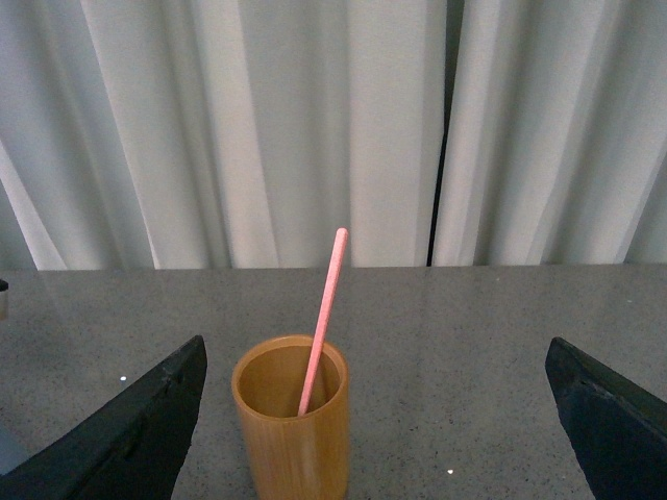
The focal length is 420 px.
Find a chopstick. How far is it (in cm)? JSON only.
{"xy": [322, 311], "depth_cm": 31.0}
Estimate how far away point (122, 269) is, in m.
0.68
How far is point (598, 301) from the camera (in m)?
0.58
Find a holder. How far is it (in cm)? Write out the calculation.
Position in the image: (292, 448)
Edge pixels: (240, 417), (348, 417)
Size in pixels = 348 - 240 = 108 px
True size ≈ 7.6 cm
Distance = focal length * true size / size in pixels = 420 * 7.6 / 108 = 29.6 cm
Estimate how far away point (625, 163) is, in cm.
58.9
